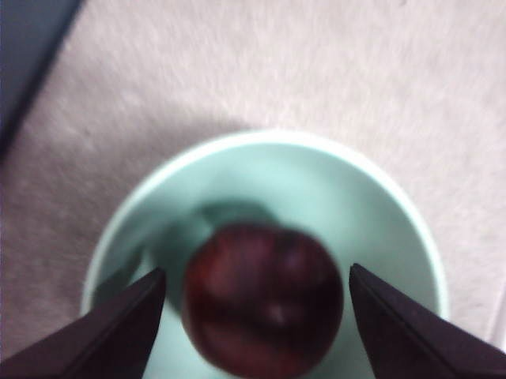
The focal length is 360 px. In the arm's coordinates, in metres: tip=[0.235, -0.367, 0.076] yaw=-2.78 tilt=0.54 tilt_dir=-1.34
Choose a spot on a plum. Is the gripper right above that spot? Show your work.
Plum: pixel (265, 296)
Where the gripper would land: (261, 276)
Error right in the picture ~ 0.000 m
Error up in the picture ~ -0.006 m
Picture right, in the arm's axes = (cos(yaw), sin(yaw)) = (cos(-2.78), sin(-2.78)) = (-0.935, -0.354)
Picture up, in the arm's axes = (-sin(yaw), cos(yaw)) = (0.354, -0.935)
Move = error right * picture right + error up * picture up = 0.000 * (-0.935, -0.354) + (-0.006) * (0.354, -0.935) = (-0.002, 0.006) m
Goal = tip + move = (0.235, -0.367) + (-0.002, 0.006) = (0.233, -0.361) m
Distance to move = sqrt((-0.002)**2 + 0.006**2) = 0.006 m
Lined up (within 0.02 m)? 0.006 < 0.02, so yes
